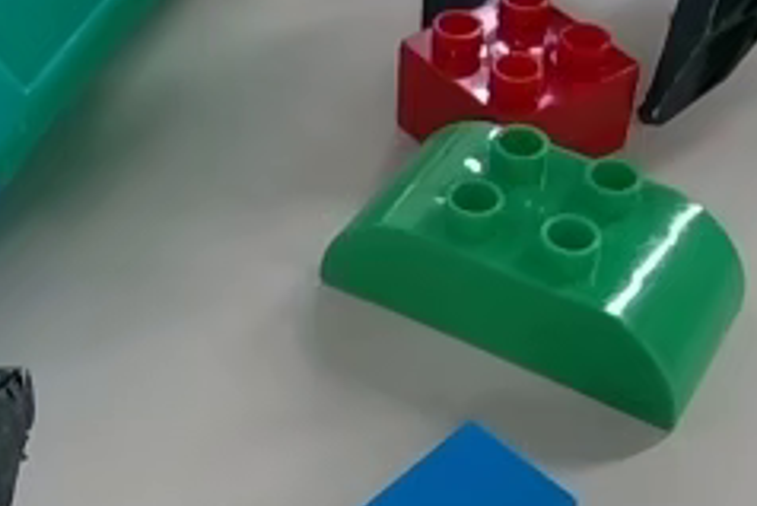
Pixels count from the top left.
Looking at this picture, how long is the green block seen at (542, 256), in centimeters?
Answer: Looks like 5.8 centimeters.
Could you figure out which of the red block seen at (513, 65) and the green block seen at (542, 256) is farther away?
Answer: That's the red block.
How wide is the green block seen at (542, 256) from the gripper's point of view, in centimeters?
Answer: Around 3.4 centimeters, I'd say.
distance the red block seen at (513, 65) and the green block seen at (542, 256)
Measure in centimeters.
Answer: My estimate is 5.3 centimeters.
